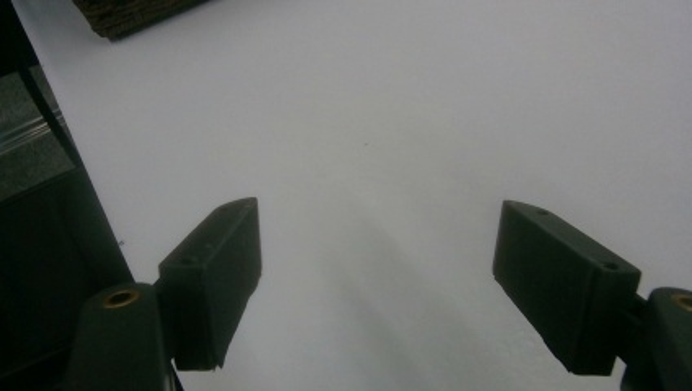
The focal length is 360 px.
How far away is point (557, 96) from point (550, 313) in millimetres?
213

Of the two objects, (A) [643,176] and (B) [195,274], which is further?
(A) [643,176]

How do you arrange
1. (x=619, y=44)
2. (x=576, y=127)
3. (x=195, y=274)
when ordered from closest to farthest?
1. (x=195, y=274)
2. (x=576, y=127)
3. (x=619, y=44)

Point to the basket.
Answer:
(129, 17)

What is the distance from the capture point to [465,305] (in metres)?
0.175

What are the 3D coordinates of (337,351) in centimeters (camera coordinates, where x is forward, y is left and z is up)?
(16.8, 0.4, -7.4)

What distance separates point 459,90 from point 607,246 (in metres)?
0.132

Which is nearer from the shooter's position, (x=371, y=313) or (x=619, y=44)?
(x=371, y=313)

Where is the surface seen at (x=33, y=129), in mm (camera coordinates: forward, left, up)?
(1084, 960, 203)

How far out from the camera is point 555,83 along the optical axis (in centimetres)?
24.7

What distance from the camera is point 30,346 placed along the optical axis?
241mm

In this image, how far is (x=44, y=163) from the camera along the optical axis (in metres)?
1.019

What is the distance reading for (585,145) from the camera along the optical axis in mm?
219

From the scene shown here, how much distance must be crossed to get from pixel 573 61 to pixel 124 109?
328 millimetres

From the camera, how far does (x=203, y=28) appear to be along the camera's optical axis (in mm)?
298

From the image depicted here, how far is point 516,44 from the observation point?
0.270 meters

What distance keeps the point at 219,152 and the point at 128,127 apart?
0.240ft

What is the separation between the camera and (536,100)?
24.0cm
